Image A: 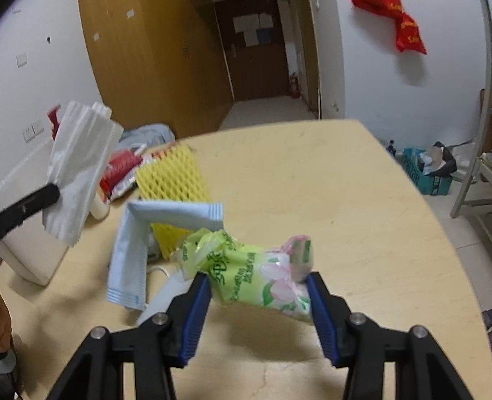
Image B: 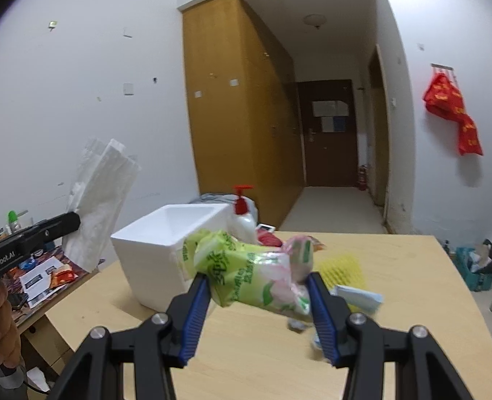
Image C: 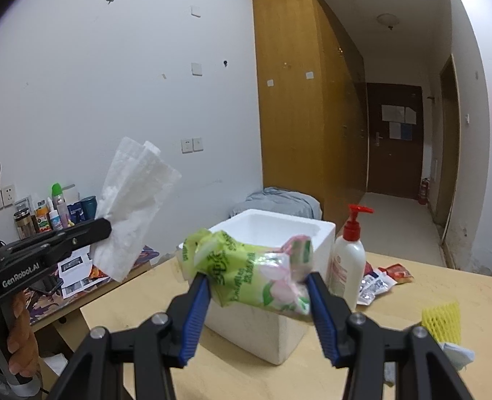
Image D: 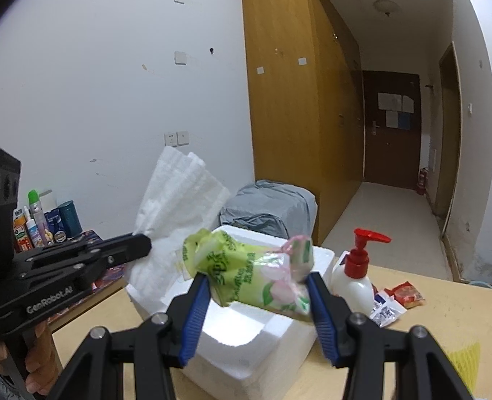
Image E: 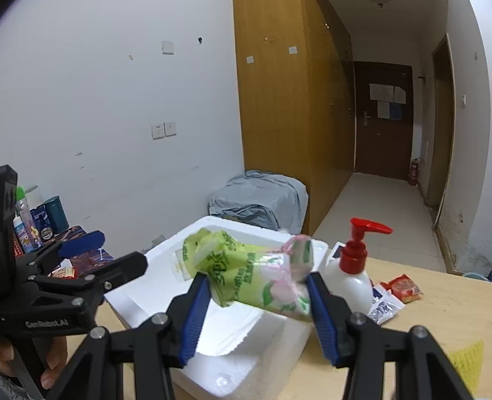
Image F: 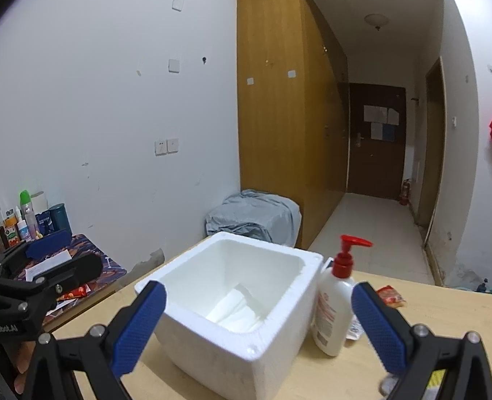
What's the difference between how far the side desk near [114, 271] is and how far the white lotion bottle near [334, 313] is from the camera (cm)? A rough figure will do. 28
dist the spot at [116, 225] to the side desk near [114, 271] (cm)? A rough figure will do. 61
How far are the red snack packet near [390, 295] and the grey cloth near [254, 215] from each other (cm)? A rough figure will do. 120
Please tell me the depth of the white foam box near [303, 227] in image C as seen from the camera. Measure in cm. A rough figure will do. 35
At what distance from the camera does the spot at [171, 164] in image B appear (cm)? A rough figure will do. 175
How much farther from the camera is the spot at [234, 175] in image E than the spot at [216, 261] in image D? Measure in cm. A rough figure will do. 171
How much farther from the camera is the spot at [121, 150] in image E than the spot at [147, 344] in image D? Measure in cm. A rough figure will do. 94
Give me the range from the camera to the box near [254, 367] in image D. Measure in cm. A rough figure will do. 12
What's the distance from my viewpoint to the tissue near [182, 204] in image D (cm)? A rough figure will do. 17
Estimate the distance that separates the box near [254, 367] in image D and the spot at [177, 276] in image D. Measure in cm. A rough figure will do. 10
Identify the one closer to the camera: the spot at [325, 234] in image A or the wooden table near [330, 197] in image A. spot at [325, 234] in image A
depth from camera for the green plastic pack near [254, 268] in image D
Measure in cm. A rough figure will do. 10
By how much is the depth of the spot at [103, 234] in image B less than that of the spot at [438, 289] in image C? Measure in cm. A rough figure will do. 14
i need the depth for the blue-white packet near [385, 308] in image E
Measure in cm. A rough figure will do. 27
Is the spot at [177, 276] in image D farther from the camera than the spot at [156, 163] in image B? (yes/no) no
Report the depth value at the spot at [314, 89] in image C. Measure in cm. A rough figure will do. 151
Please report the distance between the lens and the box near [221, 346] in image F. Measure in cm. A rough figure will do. 15
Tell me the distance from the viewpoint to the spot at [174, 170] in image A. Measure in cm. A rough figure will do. 23
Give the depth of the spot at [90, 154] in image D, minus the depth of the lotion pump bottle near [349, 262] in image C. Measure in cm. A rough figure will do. 55
